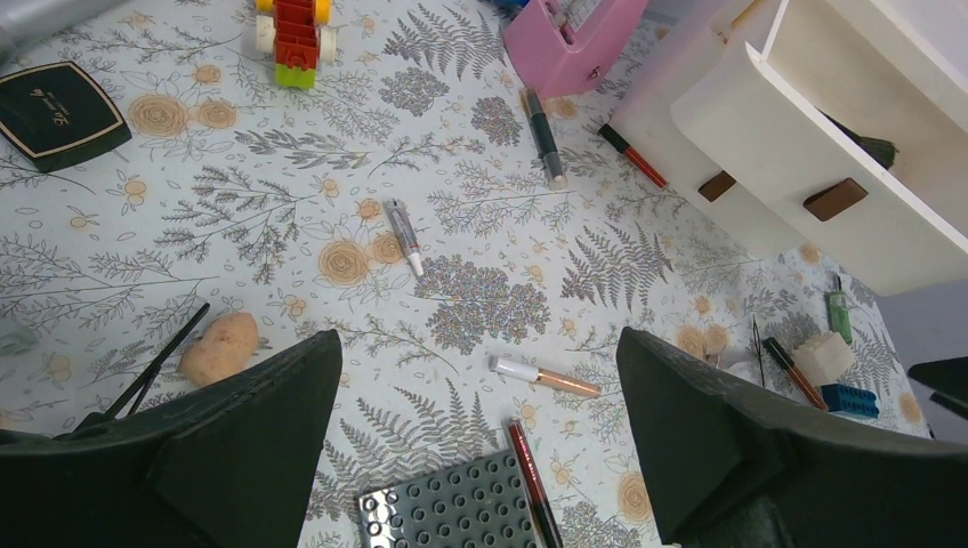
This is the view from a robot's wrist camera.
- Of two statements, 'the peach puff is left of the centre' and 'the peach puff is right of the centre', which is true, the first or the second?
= the first
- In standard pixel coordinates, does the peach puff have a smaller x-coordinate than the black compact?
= no
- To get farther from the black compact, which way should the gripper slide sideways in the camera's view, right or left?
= right
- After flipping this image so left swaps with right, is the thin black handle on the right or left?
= right
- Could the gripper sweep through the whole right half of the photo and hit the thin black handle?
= no
